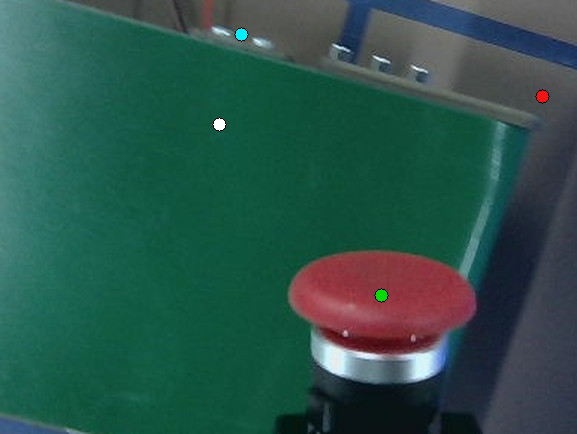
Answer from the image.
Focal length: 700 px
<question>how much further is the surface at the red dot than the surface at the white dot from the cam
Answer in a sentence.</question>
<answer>Subtracting the depth of the surface at the white dot from that of the surface at the red dot gives 0.066 meters.</answer>
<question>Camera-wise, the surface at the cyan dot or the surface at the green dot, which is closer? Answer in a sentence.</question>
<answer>Measured from the camera, the closer of the surface at the cyan dot and the surface at the green dot is the surface at the green dot.</answer>
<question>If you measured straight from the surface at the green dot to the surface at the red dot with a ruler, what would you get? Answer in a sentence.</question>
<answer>The real-world distance between the surface at the green dot and the surface at the red dot is approximately 0.199 meters.</answer>
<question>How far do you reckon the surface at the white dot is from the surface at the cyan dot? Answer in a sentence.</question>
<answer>Going straight from the surface at the white dot to the surface at the cyan dot covers 0.079 meters.</answer>
